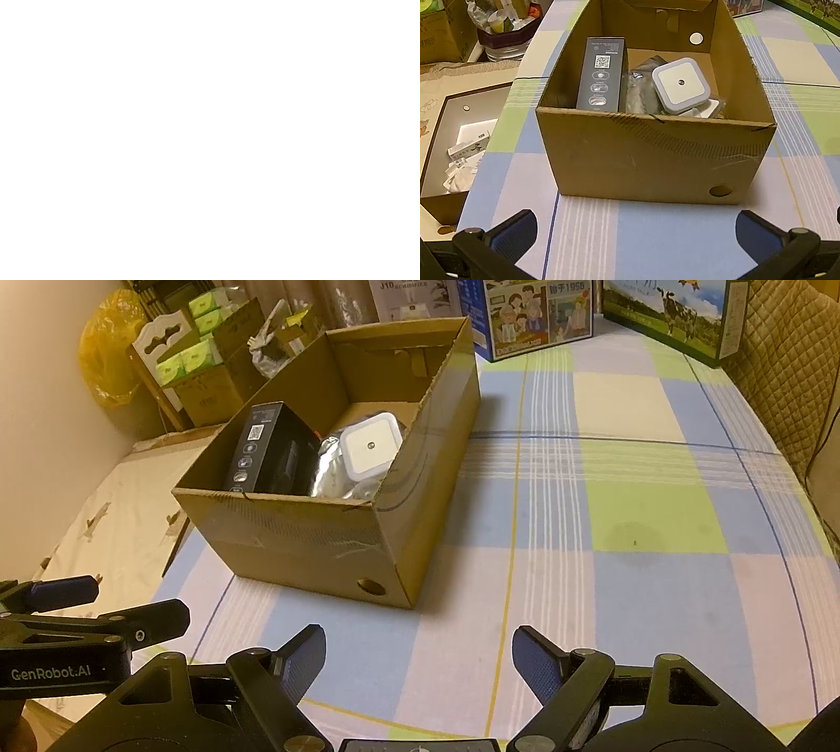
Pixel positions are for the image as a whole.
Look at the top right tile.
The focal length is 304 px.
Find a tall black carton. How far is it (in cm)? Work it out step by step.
Pixel: (603, 73)
Endpoints: (581, 72), (625, 76)
Span in the image = sqrt((625 - 581)^2 + (76 - 72)^2) = 44 px
Physical span ≈ 4.7 cm
Distance = focal length * physical span / span in the image = 304 * 4.7 / 44 = 32.5 cm
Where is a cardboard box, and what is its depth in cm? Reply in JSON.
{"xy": [658, 154], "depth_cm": 27.7}
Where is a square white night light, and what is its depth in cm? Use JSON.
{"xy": [680, 83], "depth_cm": 38.3}
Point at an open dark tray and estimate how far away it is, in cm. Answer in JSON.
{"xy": [438, 150], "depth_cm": 63.6}
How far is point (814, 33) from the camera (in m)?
0.66
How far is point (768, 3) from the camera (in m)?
0.77
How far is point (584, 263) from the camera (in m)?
0.29
